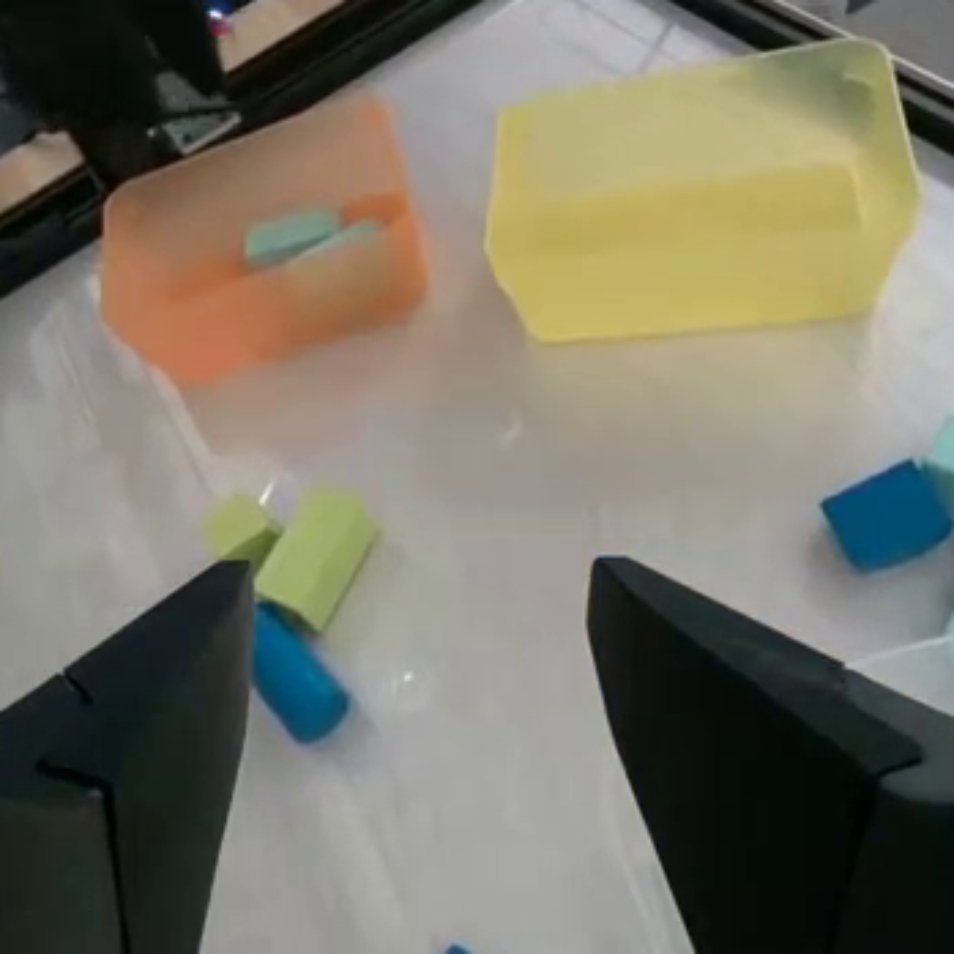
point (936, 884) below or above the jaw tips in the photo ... below
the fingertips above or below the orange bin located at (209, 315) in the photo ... below
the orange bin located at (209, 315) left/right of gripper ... left
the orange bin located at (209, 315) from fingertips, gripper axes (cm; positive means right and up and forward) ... [-9.5, -4.4, 39.6]
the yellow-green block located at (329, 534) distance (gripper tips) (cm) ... 30.9
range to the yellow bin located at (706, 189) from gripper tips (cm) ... 44.3
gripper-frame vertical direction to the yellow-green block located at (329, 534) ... down
